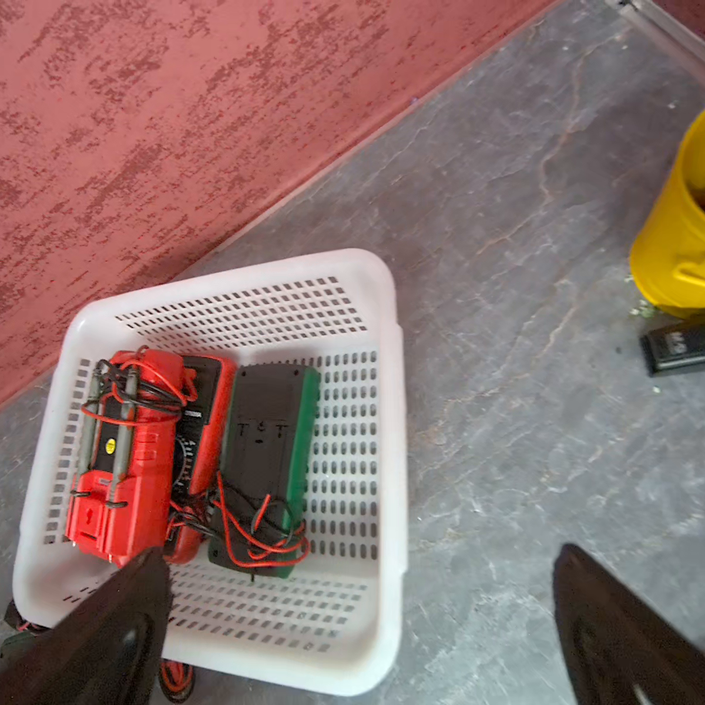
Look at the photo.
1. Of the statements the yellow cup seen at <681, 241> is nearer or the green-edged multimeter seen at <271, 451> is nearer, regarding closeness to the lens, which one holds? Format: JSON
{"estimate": "the yellow cup is nearer"}
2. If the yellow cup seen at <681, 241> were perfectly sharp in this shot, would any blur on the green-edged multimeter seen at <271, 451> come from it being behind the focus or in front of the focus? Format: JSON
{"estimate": "behind the focus"}
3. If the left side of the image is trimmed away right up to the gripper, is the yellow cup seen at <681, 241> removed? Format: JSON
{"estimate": "no"}
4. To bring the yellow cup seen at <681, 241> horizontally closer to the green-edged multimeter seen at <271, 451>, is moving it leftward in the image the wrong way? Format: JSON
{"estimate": "no"}
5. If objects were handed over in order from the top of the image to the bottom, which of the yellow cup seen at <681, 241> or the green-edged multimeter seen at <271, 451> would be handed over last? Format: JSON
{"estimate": "the green-edged multimeter"}
